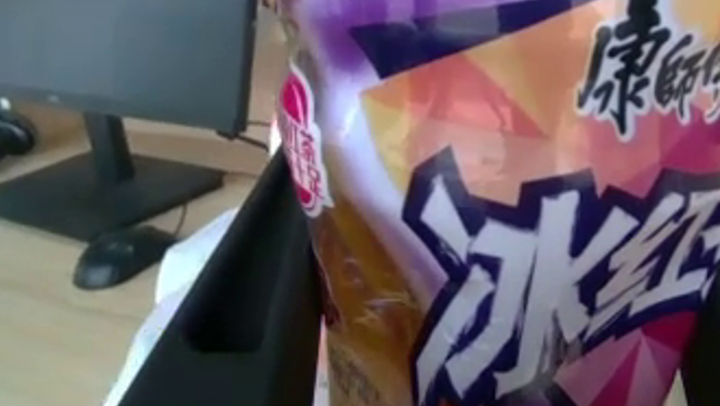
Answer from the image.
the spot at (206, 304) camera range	3.5 in
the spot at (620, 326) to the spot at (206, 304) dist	1.9 in
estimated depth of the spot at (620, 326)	3.2 in
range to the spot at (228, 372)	3.2 in
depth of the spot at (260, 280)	3.7 in
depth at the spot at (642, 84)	2.6 in
